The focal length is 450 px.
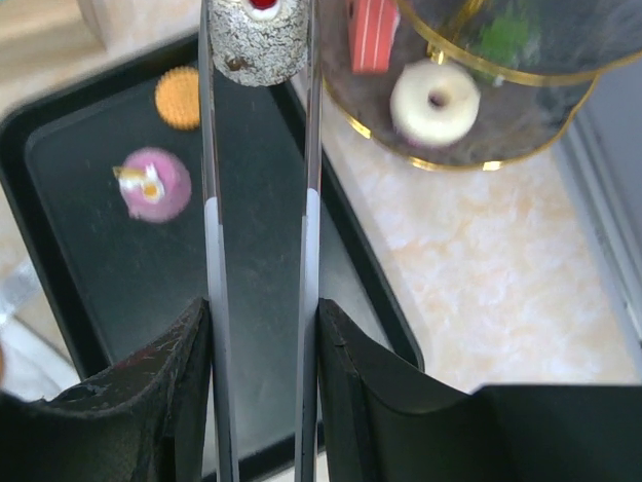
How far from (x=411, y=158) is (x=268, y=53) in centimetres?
23.0

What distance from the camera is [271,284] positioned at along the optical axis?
14.19 inches

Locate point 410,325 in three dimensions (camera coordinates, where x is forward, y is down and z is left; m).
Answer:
(0.370, 0.069, -0.072)

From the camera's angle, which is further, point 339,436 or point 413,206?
point 413,206

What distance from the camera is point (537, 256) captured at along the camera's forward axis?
0.389 metres

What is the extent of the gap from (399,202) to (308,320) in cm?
26.3

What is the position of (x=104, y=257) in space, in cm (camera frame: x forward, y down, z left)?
(34.7, 1.3, 17.7)

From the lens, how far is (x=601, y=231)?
401mm

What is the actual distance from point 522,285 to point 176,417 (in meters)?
0.364

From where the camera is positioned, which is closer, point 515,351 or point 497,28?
point 497,28

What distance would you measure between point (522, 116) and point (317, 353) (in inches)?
12.51

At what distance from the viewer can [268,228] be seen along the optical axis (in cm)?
36.5

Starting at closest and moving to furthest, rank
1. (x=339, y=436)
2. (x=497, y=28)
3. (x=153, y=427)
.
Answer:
(x=153, y=427)
(x=339, y=436)
(x=497, y=28)

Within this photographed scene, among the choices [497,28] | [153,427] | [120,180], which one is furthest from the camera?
[120,180]

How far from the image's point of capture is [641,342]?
40.0 centimetres

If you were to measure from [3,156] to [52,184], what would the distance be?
4.0cm

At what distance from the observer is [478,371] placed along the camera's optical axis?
372 mm

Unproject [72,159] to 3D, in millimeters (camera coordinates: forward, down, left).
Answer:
(353, -68, 208)

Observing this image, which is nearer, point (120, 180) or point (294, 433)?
point (120, 180)

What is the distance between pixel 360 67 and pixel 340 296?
191mm

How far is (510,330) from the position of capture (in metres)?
0.379

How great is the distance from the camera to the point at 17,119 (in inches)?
13.10

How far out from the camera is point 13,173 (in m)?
0.332
